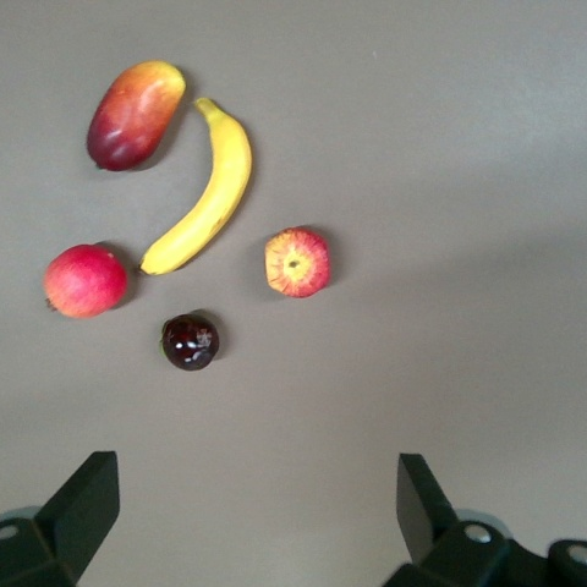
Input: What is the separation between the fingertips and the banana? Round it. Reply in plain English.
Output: 14 inches.
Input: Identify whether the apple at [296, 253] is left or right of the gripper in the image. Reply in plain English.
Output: Right.
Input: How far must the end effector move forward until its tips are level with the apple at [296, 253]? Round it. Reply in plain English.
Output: Roughly 12 inches ahead of the tips.
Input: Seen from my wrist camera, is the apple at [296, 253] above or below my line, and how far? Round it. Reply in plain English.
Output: Go 3 inches up.
